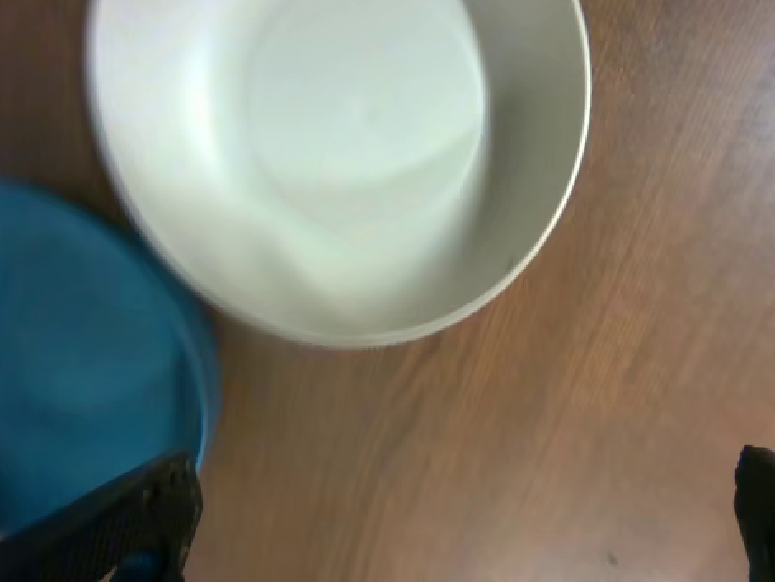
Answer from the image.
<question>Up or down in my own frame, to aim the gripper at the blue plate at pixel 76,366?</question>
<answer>down</answer>
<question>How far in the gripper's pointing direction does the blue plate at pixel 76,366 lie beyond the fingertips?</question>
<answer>19.5cm</answer>
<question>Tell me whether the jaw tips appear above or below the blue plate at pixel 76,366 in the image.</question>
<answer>below</answer>
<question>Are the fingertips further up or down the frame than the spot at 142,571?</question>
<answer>up</answer>
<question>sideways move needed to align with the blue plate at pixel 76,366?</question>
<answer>left: 22.8cm</answer>
